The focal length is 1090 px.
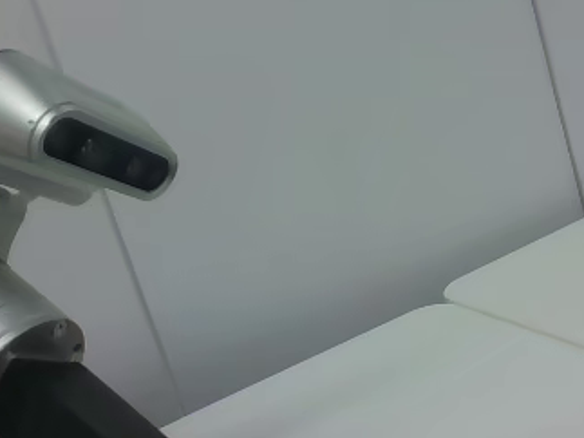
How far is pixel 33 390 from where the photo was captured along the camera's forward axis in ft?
1.441

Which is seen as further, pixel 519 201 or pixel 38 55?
pixel 519 201

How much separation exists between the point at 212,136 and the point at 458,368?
0.257 m

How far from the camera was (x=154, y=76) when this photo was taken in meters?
0.807

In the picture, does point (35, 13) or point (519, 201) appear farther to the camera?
point (519, 201)

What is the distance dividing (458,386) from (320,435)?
0.306ft

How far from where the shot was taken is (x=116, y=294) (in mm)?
828

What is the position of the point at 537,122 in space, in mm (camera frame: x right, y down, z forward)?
(209, -82, 929)

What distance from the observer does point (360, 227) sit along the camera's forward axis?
34.95 inches

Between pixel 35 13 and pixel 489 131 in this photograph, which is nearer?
pixel 35 13

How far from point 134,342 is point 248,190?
14.5 centimetres

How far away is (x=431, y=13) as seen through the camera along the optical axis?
875mm

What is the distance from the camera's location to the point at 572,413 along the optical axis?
0.625 meters

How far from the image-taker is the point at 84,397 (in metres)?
0.441

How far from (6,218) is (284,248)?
399 mm

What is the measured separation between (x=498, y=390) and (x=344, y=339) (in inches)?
9.22

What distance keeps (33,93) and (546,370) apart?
37.6cm

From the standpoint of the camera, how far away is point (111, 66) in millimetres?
794

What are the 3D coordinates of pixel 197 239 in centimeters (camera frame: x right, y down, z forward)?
(-7.2, 1.6, 84.2)

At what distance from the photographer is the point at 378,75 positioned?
0.869 metres

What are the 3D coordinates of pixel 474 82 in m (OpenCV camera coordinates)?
(0.151, -0.113, 0.900)
